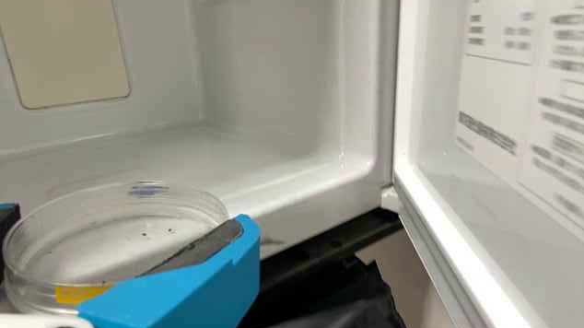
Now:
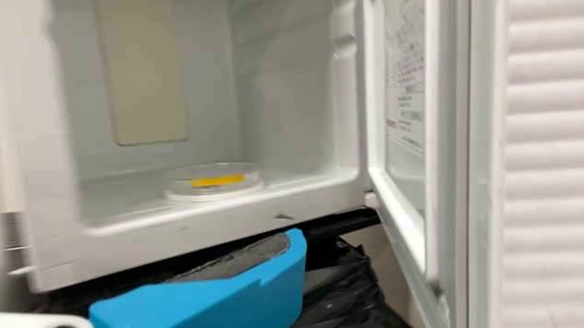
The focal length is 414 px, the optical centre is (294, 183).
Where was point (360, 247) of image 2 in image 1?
[374, 265]
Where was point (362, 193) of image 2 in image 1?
[378, 191]
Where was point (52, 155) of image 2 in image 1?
out of view
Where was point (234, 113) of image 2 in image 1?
[192, 59]
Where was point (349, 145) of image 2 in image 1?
[362, 119]
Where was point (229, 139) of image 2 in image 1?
[188, 96]
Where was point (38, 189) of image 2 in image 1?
out of view
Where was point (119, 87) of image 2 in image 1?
[16, 22]
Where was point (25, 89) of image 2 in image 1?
out of view
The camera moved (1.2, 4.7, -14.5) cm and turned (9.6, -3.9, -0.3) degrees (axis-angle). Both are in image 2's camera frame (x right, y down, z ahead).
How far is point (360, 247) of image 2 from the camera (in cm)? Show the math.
Same point in image 1: (374, 265)
Lens distortion: small
With the camera's turn undone = (374, 265) rotated by (-9.6, 3.9, 0.3) degrees = (408, 343)
Shift in y = 343 - 247 = 96 px
Pixels from centre = 343 - 183 = 160 px
Depth = (focal length * move down - pixels from centre * move ahead) / shift = (414 * 4.7 - 160 * (-14.5)) / 96 = (1945.8 - (-2320)) / 96 = 4265.8 / 96 = 44.4 cm
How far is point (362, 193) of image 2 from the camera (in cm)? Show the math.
Same point in image 1: (378, 191)
Lens distortion: small
With the camera's turn undone = (378, 191) rotated by (-9.6, 3.9, 0.3) degrees = (409, 263)
Shift in y = 263 - 193 = 70 px
Pixels from centre = 263 - 183 = 80 px
Depth = (focal length * move down - pixels from centre * move ahead) / shift = (414 * 4.7 - 80 * (-14.5)) / 70 = (1945.8 - (-1160)) / 70 = 3105.8 / 70 = 44.4 cm
